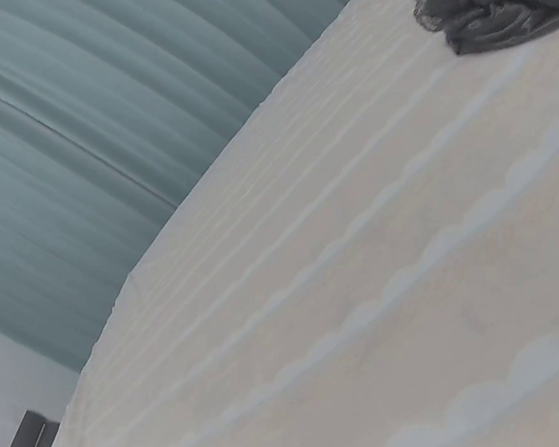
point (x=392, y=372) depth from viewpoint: 0.135 m
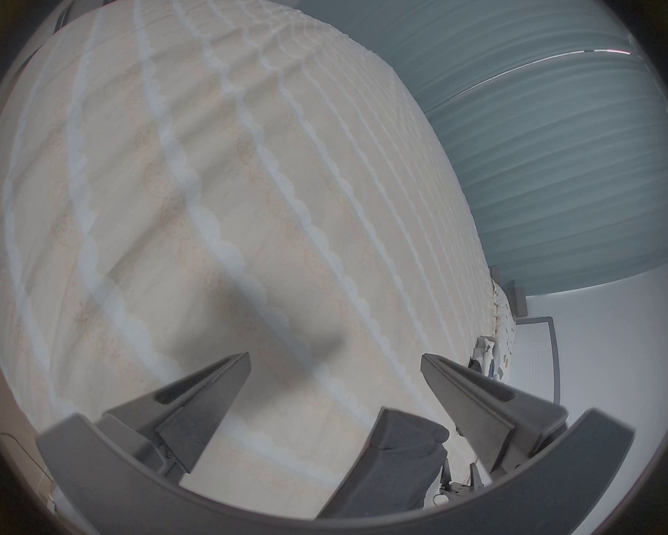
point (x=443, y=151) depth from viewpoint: 0.804 m
